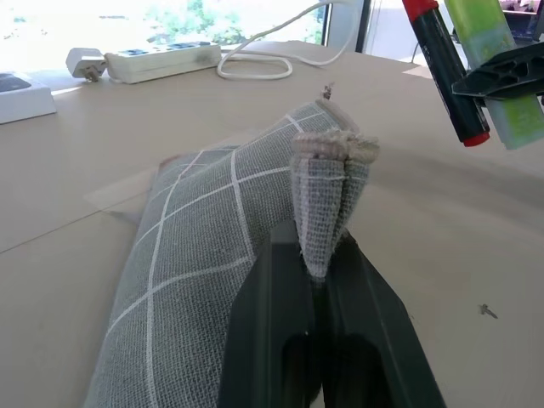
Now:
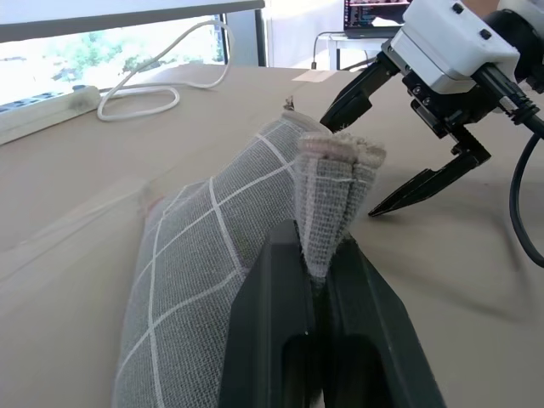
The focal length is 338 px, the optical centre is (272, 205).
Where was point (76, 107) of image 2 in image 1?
[200, 61]
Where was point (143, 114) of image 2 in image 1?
[258, 78]
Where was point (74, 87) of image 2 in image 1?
[201, 43]
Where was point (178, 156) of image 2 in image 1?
hidden
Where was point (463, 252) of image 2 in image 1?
out of view
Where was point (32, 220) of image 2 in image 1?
[173, 148]
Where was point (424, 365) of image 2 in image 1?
on the gripper
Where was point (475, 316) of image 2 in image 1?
out of view
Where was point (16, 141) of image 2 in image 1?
[148, 82]
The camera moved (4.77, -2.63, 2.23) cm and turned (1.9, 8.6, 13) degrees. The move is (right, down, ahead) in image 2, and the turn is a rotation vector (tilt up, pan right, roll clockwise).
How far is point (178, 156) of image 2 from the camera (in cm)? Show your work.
Same point in image 1: hidden, so can't triangulate
Depth ≈ 34.6 cm
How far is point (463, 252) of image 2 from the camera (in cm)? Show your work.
Same point in image 1: out of view, so can't triangulate
Depth ≈ 20.0 cm
